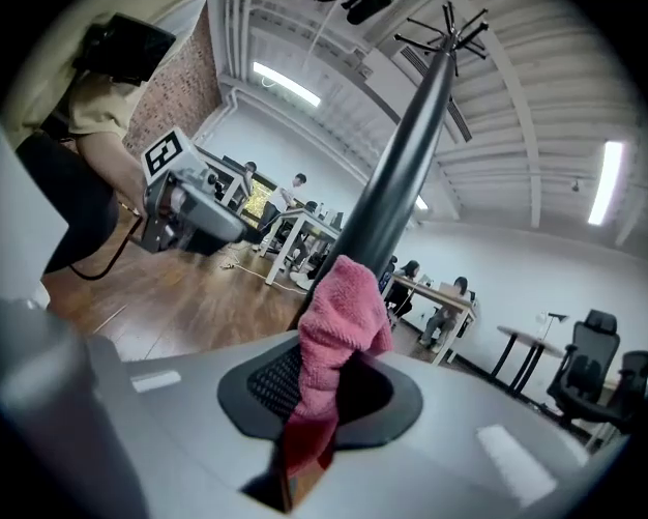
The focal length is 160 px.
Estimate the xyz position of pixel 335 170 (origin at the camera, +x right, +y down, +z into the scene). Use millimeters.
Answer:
(295, -2201, 3533)

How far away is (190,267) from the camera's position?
81.4cm

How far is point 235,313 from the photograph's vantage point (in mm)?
708

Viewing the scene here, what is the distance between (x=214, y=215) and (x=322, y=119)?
378.0 cm

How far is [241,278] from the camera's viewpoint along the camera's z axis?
1.165m

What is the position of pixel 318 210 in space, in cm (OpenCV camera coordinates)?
(-5.9, -50.8, 158.3)

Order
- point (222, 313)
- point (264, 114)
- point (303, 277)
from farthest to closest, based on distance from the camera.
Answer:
1. point (264, 114)
2. point (303, 277)
3. point (222, 313)

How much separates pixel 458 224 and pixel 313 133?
11.851 feet

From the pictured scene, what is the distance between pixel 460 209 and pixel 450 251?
3.224 ft

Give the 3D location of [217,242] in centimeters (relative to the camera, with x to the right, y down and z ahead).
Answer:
(-16.7, -2.5, 21.7)

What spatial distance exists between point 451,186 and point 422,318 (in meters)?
2.764

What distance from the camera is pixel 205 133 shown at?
2163mm

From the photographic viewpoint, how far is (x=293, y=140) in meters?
2.988

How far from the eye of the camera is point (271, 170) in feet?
10.040

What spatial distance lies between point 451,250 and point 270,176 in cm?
426.0

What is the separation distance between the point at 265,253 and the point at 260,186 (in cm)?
187.3

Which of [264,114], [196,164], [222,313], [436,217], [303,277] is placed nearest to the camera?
[196,164]

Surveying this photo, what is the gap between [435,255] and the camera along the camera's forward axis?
10.233ft

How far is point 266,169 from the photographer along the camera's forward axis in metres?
3.016

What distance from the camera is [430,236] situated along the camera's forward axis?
11.199 ft

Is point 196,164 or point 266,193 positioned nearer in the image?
point 196,164

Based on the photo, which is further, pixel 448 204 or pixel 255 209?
pixel 255 209

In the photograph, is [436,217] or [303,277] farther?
[436,217]
